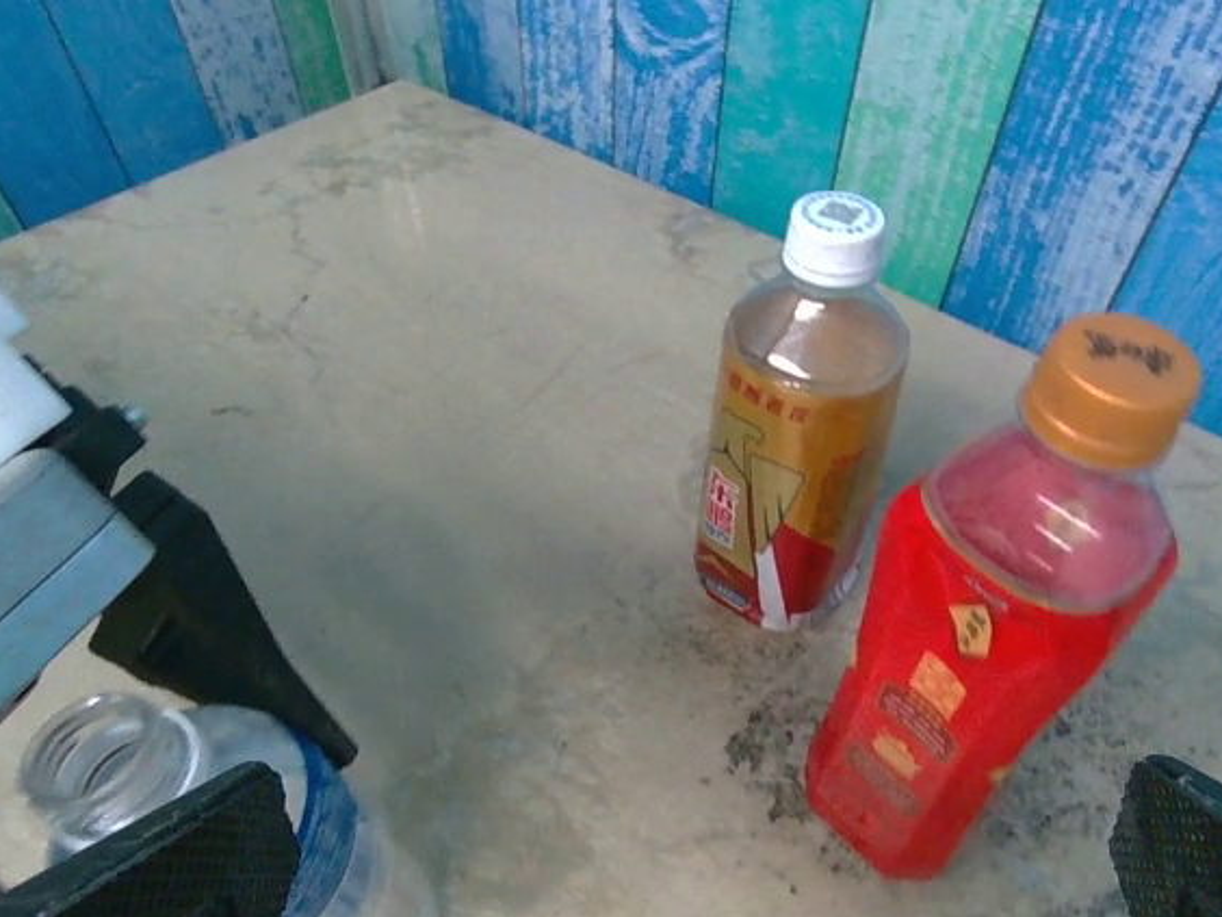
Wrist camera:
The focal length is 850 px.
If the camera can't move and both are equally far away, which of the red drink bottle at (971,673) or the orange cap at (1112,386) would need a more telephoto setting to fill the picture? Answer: The orange cap.
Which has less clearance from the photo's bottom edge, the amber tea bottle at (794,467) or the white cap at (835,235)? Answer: The amber tea bottle.
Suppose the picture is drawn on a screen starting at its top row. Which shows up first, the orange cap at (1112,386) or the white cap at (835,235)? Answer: The white cap.
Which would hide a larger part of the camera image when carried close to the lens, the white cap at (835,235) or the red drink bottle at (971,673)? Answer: The red drink bottle.
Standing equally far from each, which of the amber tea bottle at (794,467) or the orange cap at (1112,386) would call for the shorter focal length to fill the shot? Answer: The amber tea bottle.
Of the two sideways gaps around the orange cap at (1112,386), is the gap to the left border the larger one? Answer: Yes.
